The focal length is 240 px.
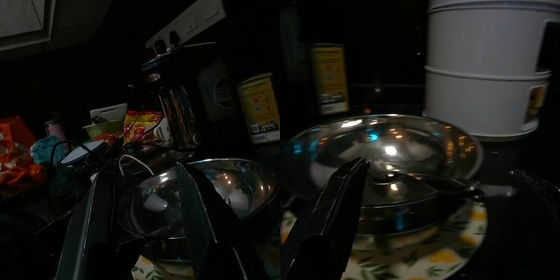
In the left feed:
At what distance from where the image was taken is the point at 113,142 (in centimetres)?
106.2

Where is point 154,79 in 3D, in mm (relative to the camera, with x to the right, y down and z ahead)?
(29, -121, 474)

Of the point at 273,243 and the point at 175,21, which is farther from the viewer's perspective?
the point at 175,21

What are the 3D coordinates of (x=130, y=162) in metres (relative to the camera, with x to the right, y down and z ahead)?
(-0.022, 0.053, 0.546)

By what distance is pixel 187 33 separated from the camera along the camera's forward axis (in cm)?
71.8

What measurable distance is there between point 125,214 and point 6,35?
3.424 ft

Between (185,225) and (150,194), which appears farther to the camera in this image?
(150,194)

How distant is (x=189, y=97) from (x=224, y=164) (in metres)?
0.227

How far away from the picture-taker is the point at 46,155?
1.049 metres

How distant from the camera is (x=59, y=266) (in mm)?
64

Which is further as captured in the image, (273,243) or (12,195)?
(12,195)

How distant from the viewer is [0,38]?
98.3 cm

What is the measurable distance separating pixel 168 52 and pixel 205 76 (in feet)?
0.298

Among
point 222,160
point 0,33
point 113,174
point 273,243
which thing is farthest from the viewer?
point 0,33

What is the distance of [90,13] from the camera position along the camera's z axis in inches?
37.55

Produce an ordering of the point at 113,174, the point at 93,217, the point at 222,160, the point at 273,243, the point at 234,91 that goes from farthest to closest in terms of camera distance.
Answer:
the point at 234,91 → the point at 222,160 → the point at 273,243 → the point at 113,174 → the point at 93,217

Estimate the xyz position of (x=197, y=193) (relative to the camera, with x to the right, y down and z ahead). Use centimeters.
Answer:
(2.0, 1.9, 8.4)

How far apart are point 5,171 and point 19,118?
0.807 ft

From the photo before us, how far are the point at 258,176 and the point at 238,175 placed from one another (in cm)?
2.8

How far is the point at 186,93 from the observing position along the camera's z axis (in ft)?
1.600

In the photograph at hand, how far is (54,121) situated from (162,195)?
0.959 m

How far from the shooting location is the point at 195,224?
3.12 inches

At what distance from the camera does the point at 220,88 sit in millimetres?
497
